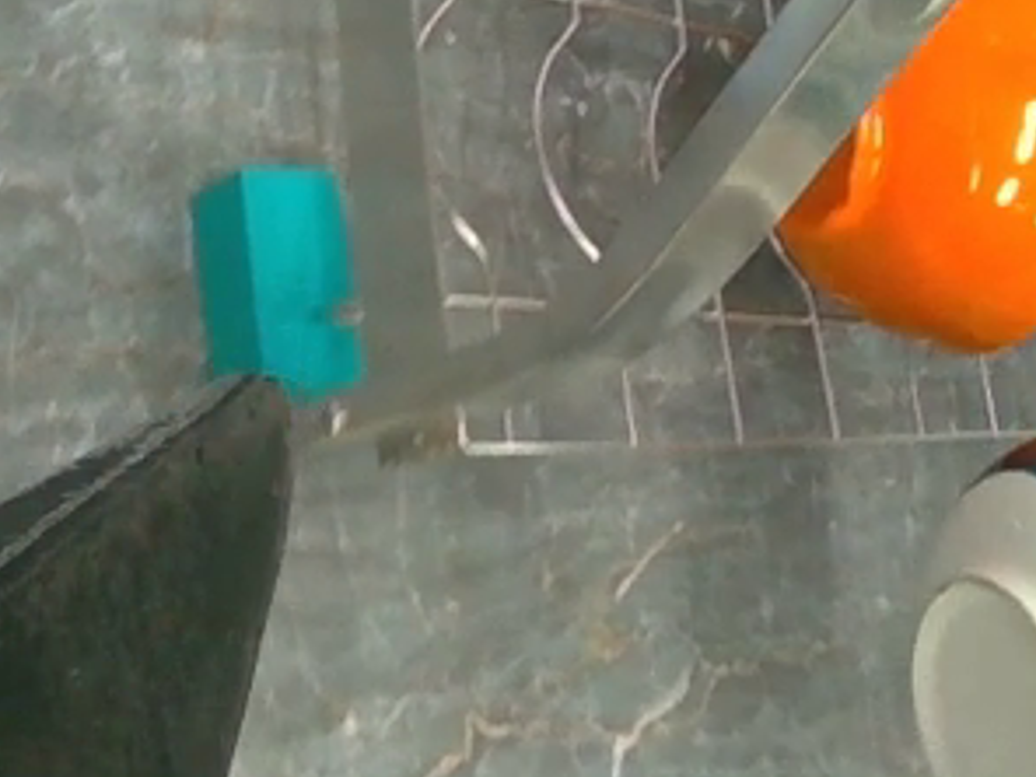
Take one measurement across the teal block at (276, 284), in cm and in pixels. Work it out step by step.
Real span ≈ 3.5 cm
Edge pixels: (200, 292), (356, 277)
Span in the image = √((356 − 200)² + (292 − 277)²) = 157 px
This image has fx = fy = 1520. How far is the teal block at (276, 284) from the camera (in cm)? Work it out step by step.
Depth = focal length × real span ÷ span in the image = 1520 × 3.5 ÷ 157 = 33.9 cm
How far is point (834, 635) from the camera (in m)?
0.468
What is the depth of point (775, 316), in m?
0.485
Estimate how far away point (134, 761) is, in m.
0.109
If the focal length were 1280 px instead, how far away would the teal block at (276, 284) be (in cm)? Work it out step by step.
Depth = focal length × real span ÷ span in the image = 1280 × 3.5 ÷ 157 = 28.5 cm
